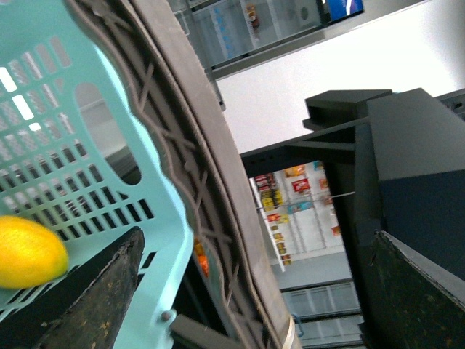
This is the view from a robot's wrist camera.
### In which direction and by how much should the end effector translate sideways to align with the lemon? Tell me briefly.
19.8 cm left.

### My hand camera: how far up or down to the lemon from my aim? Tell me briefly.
12.4 cm down relative to the gripper axis.

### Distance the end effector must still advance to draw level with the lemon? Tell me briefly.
About 11.5 cm.

